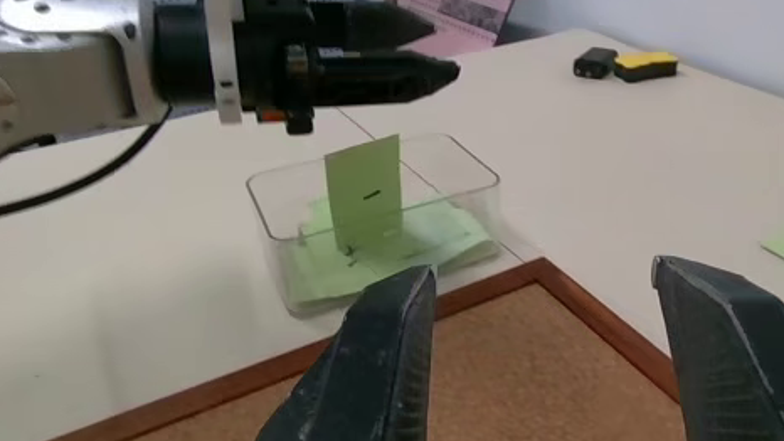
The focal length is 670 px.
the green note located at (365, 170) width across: 4.7 cm
